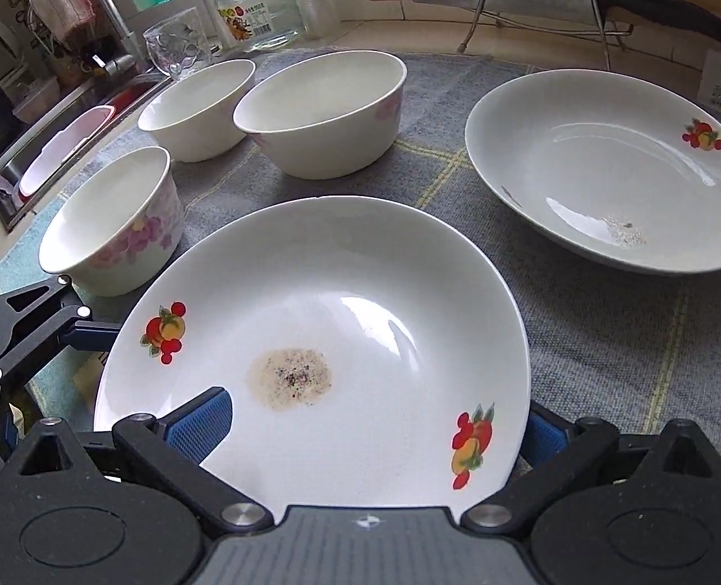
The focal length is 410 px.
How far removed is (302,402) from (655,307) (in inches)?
6.45

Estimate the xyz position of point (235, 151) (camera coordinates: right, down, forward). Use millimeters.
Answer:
(-101, -114, 314)

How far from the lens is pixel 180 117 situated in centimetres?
33.2

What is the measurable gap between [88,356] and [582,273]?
0.28 m

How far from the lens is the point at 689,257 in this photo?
0.15 m

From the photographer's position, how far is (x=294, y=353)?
0.18m

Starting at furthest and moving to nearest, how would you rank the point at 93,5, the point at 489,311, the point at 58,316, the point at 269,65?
the point at 93,5
the point at 269,65
the point at 58,316
the point at 489,311

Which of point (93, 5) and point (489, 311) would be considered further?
point (93, 5)

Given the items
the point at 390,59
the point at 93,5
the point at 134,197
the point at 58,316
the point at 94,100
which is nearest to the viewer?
the point at 58,316

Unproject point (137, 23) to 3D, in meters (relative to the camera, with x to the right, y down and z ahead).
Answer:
(-0.520, -0.626, 0.720)

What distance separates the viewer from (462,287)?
16.0cm

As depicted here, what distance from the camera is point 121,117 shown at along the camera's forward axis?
48.3 cm

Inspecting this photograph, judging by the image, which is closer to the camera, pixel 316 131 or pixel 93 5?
pixel 316 131

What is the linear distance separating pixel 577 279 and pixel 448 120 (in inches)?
6.23

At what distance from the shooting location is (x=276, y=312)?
0.648 feet

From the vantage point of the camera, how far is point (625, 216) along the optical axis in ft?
0.61

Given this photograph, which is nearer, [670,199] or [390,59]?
[670,199]

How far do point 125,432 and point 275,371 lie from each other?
0.10 m

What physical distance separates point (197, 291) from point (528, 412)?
0.531 ft

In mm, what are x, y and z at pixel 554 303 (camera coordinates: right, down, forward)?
(86, 5, 171)

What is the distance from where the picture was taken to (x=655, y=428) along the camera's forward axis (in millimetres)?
127

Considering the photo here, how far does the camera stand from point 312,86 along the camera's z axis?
10.84 inches

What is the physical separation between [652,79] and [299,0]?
414mm
